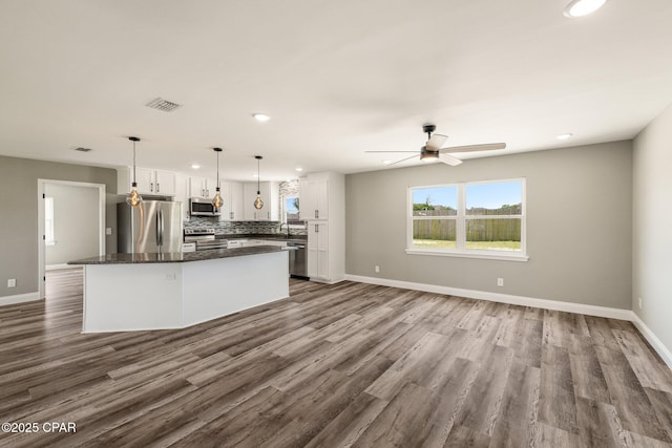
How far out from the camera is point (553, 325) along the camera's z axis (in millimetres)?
3902

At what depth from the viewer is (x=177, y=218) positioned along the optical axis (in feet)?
21.2

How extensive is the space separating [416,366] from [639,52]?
2.87 metres

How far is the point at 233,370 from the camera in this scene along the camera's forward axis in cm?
275

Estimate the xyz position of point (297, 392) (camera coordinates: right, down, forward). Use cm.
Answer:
(-30, 134, 240)

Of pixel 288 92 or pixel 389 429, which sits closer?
pixel 389 429

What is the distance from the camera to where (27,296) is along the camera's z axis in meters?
5.03

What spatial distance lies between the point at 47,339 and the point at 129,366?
1.49 m

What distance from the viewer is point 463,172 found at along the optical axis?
5.33m

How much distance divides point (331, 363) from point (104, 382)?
1919 mm

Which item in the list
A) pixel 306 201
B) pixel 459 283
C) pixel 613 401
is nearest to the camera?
pixel 613 401

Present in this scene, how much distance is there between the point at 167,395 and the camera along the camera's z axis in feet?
7.70

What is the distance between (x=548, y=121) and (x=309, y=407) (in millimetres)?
3670

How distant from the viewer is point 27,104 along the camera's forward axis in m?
2.76

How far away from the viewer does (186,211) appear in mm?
6930

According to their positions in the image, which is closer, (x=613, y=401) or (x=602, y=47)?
(x=602, y=47)

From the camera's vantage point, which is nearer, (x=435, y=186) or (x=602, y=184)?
(x=602, y=184)

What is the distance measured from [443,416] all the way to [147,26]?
10.1 ft

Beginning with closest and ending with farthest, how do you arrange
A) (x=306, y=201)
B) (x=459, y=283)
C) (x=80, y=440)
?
(x=80, y=440), (x=459, y=283), (x=306, y=201)

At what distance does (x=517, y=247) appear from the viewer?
4949 mm

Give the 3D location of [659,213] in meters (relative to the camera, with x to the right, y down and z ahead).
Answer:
(3.30, -0.11, 3.09)

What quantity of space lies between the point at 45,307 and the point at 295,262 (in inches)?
170

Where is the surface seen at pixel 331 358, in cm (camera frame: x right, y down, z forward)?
(-5, 133, 300)
